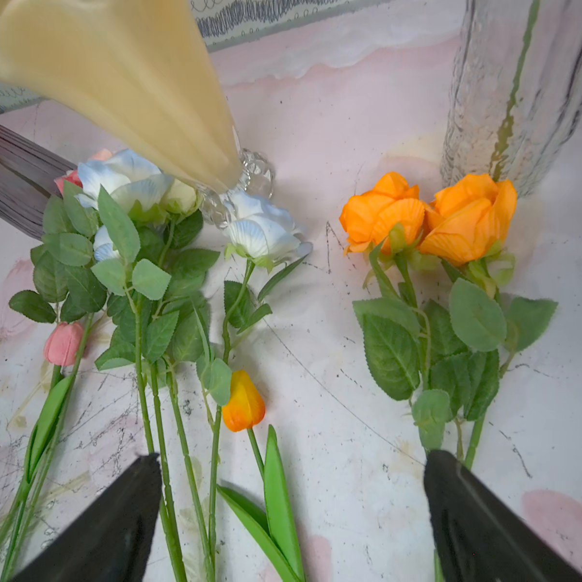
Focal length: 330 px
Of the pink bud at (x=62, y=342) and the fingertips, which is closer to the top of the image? the pink bud at (x=62, y=342)
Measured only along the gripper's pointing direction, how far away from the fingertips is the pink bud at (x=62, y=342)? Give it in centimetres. 21.4
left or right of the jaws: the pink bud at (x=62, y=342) left
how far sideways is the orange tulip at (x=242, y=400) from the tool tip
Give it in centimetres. 3.9 left
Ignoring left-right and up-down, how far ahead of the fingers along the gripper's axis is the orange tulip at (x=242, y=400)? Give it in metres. 0.133
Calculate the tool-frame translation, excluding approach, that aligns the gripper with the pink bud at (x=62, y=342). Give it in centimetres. 23.9 left and 11.5 down
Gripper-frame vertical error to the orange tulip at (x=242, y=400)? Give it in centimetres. 10.7 down
